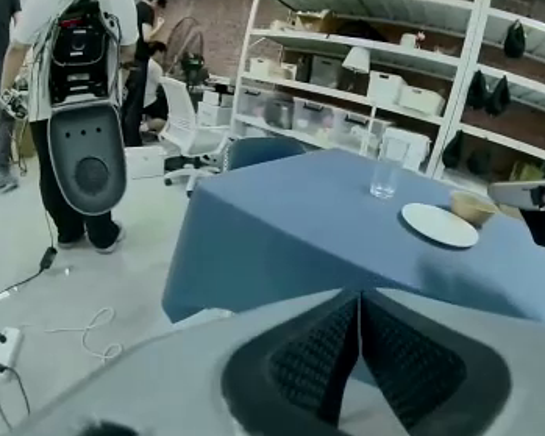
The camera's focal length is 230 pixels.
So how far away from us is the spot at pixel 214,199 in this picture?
About 0.40 meters.
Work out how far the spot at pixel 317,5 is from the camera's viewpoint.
About 1.69 meters.
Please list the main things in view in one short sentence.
The view includes a table with a glass, a plate and a bowl on it, as well as shelves, chairs, storage boxes, a fan, cables and several people.
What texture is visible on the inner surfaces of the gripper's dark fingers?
A fine, grid-like raised texture.
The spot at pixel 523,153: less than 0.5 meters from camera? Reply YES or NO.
NO.
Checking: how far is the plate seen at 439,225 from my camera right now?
About 0.36 meters.
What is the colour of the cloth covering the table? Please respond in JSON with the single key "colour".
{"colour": "blue"}
